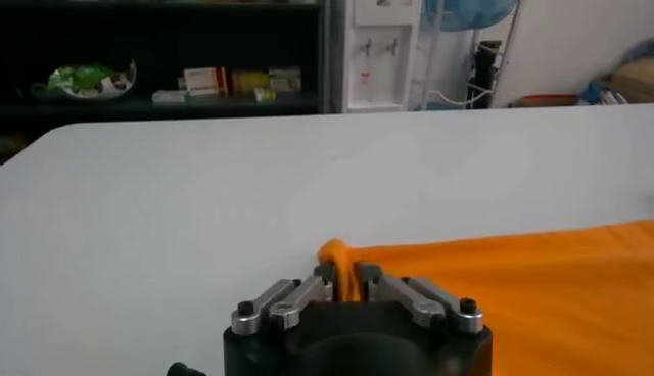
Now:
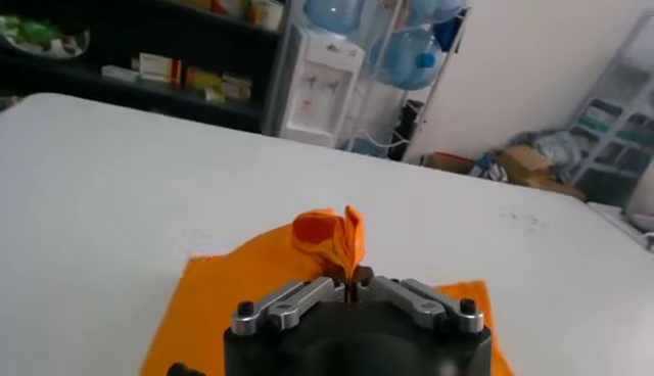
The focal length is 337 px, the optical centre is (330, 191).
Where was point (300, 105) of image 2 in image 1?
[359, 79]
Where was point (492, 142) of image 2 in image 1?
[596, 68]
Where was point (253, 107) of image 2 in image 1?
[307, 97]
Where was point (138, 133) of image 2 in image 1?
[176, 146]
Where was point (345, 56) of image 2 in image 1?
[400, 7]
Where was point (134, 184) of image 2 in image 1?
[175, 224]
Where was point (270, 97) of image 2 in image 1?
[323, 81]
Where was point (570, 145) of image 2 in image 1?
out of view
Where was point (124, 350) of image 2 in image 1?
out of view
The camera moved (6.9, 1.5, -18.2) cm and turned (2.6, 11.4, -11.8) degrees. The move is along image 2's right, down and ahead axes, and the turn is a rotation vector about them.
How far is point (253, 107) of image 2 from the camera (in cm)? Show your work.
In image 1: (307, 97)
Lens distortion: small
Corrected for the turn = (307, 97) rotated by (-2.6, -11.4, 11.8) degrees = (258, 101)
Shift in y = 101 - 107 = -6 px, too small to triangulate
Estimated depth ≈ 171.9 cm
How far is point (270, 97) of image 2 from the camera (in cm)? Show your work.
In image 1: (323, 81)
Lens distortion: small
Corrected for the turn = (323, 81) rotated by (-2.6, -11.4, 11.8) degrees = (277, 90)
Shift in x = 277 - 270 = 7 px, too small to triangulate
Estimated depth ≈ 172.3 cm
